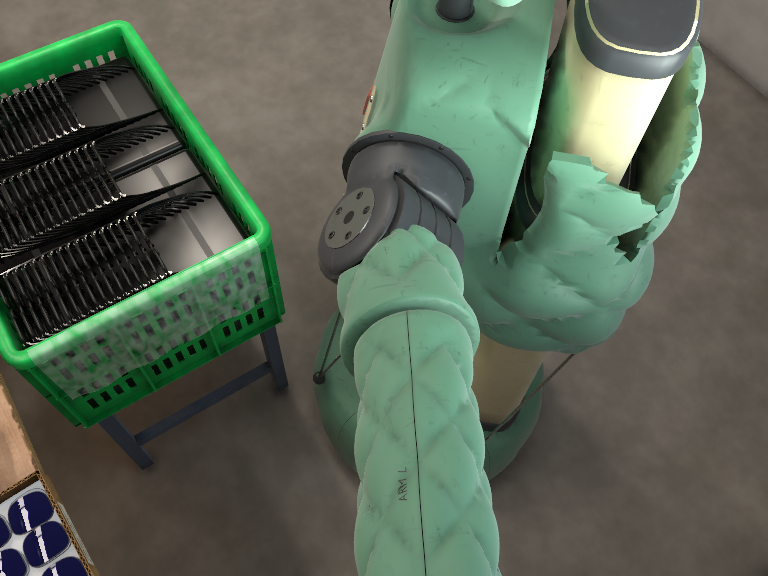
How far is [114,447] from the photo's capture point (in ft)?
5.644

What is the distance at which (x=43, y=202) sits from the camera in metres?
1.202

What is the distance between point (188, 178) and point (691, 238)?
1441mm

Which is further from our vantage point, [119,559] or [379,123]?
[119,559]

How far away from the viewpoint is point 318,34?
7.933ft

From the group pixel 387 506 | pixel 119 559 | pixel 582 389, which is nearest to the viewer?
pixel 387 506

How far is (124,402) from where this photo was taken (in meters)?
1.332

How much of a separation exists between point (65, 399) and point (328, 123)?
1276 mm

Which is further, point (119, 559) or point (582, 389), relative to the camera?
point (582, 389)

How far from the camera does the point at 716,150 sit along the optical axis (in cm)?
222.5

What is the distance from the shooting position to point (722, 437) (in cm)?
177.9

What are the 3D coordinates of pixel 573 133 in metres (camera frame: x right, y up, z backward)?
(0.202, 0.165, -0.779)

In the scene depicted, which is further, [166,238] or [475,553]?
[166,238]

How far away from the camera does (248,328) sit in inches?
54.95

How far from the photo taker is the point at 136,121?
1347 mm

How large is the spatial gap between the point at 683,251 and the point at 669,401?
461 mm

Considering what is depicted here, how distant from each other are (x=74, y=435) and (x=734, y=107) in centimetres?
214.5

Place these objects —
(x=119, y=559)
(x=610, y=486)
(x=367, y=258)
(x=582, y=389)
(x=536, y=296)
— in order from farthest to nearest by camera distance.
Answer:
1. (x=582, y=389)
2. (x=610, y=486)
3. (x=119, y=559)
4. (x=536, y=296)
5. (x=367, y=258)

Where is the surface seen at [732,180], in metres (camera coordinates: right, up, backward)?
(1.037, 0.320, -2.170)

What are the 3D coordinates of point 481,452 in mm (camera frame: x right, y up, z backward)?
(78, -132, -584)

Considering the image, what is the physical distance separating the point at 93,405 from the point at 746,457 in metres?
1.476

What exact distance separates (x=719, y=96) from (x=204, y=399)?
1.849m

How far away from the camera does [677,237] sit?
206.4cm
